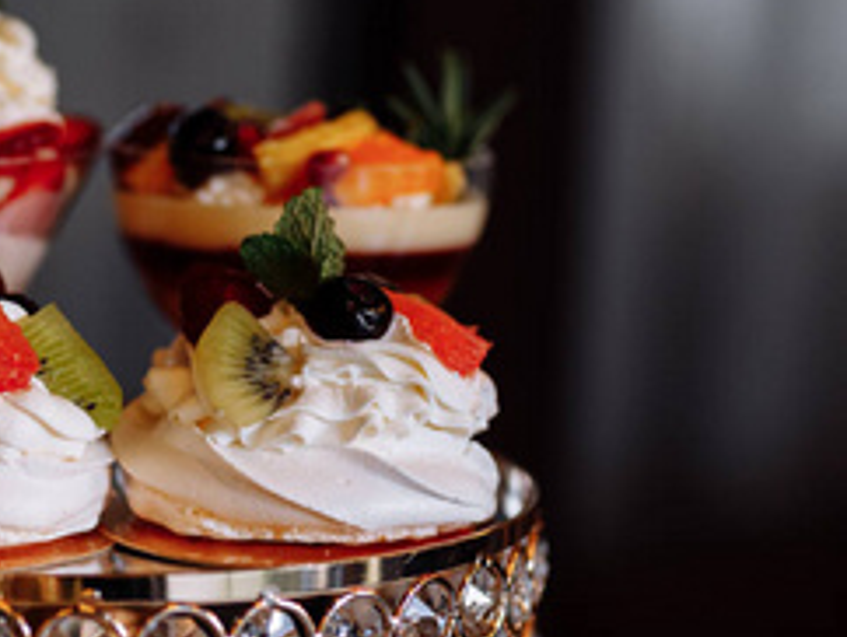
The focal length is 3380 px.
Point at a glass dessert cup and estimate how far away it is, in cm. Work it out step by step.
Pixel: (250, 211)
Opposite edges: (117, 218), (477, 236)
Size in the image = sqrt((477 - 117)**2 + (236 - 218)**2) = 360 px
Physical size ~ 8.3 cm
Distance = focal length * physical size / size in the image = 3380 * 8.3 / 360 = 77.9 cm
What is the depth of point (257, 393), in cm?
65.7
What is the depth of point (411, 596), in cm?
64.3
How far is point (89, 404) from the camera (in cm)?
66.1
